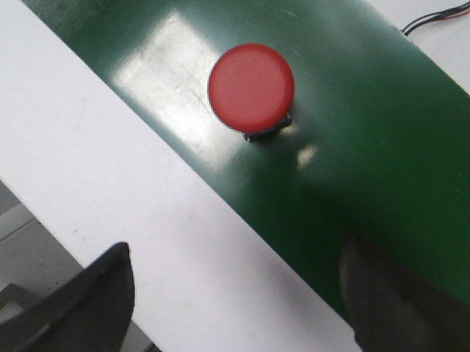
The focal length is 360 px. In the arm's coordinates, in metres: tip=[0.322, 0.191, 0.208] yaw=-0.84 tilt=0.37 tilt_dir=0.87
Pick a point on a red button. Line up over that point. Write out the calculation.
Red button: pixel (250, 89)
Where the gripper would land: (250, 217)
Error right in the image ≈ 0.004 m
Error up in the image ≈ 0.061 m
Image right, in the arm's axes = (cos(yaw), sin(yaw)) = (cos(-0.84), sin(-0.84)) = (0.667, -0.745)
Image up, in the arm's axes = (-sin(yaw), cos(yaw)) = (0.745, 0.667)
Move = error right × image right + error up × image up = 0.004 × (0.667, -0.745) + 0.061 × (0.745, 0.667) = (0.048, 0.038) m
Target = tip + move = (0.322, 0.191) + (0.048, 0.038) = (0.370, 0.229) m
Distance to move = √(0.048² + 0.038²) = 0.061 m
Lined up to begin with (within 0.02 m)? 0.061 ≥ 0.02, so no
